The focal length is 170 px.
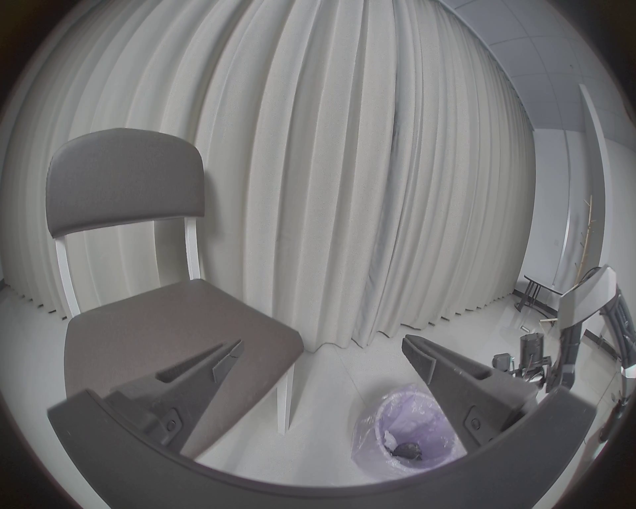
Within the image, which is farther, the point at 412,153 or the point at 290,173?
the point at 412,153

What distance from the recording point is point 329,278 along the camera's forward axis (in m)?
0.673

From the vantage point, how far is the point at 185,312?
27.3cm

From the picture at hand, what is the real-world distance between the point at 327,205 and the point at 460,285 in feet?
3.883

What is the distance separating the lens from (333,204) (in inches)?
22.56

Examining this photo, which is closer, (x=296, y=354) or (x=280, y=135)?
(x=296, y=354)

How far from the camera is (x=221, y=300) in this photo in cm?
34.1

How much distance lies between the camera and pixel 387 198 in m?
0.655

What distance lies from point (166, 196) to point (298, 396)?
0.765 metres

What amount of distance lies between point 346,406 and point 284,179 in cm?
83.7

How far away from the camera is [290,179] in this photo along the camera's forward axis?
20.96 inches

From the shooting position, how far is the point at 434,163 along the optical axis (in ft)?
2.240

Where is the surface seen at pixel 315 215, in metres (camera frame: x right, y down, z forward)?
(-0.011, -0.147, 0.627)

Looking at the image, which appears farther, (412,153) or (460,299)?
(460,299)

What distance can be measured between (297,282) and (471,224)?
120.1 centimetres

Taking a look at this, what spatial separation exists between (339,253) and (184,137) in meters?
0.693

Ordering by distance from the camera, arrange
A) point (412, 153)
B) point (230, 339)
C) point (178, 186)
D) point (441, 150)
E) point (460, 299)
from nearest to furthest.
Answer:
point (230, 339) → point (178, 186) → point (412, 153) → point (441, 150) → point (460, 299)

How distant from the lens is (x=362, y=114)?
0.557 metres

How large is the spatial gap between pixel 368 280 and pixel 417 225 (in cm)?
37.4

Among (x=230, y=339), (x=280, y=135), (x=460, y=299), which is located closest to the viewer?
(x=230, y=339)

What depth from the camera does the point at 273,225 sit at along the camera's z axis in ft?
1.772

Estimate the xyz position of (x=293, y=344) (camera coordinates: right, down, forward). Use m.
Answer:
(-0.041, 0.147, 0.263)

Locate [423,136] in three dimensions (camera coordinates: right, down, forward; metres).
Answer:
(0.510, -0.580, 0.647)
